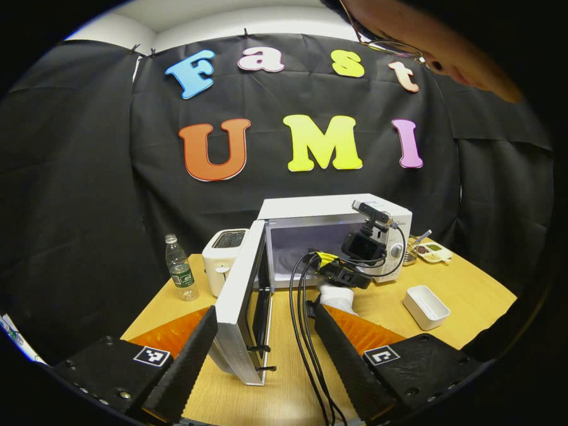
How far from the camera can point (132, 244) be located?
2.166ft

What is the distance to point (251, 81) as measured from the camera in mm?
721

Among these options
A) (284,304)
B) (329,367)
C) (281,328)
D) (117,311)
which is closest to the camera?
(329,367)

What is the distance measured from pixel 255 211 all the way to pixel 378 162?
624mm

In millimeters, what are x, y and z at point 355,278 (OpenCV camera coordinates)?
(127, 128, 323)

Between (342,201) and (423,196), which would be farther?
(423,196)

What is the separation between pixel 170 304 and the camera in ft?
1.455

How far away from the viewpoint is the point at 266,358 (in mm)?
288

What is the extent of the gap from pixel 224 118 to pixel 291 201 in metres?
0.506

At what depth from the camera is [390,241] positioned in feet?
1.520

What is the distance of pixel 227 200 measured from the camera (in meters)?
0.806

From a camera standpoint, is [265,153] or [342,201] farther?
[265,153]

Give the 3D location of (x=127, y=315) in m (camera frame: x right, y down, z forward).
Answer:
(-0.677, 0.506, 0.570)

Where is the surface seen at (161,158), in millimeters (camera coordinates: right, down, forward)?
(-515, -275, 719)

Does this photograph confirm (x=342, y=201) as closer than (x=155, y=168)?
Yes

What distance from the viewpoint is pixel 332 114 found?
808 mm

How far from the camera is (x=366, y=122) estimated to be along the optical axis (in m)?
0.826

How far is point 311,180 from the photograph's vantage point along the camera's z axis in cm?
85.0

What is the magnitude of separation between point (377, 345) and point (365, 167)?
2.969ft

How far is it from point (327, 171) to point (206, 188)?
0.522 meters

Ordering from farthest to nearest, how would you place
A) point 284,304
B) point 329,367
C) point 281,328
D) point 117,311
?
point 117,311 > point 284,304 > point 281,328 > point 329,367

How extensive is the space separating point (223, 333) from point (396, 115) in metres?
1.162

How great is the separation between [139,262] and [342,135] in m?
1.105
